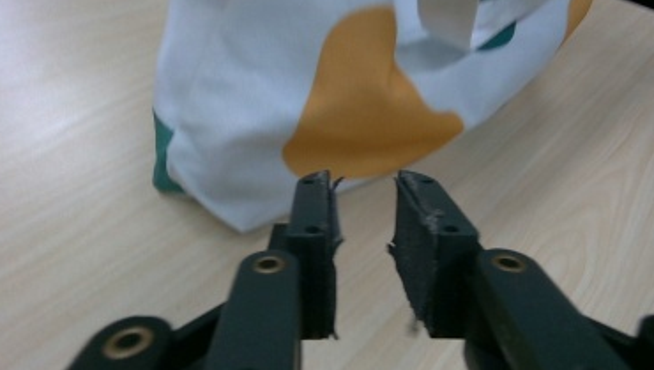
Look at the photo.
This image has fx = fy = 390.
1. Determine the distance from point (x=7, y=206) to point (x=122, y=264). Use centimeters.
8.0
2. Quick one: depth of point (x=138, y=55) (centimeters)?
31.2
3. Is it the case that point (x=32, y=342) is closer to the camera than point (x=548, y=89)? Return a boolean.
True
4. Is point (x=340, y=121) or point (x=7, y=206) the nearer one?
point (x=340, y=121)
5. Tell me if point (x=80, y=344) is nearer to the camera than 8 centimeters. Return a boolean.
False
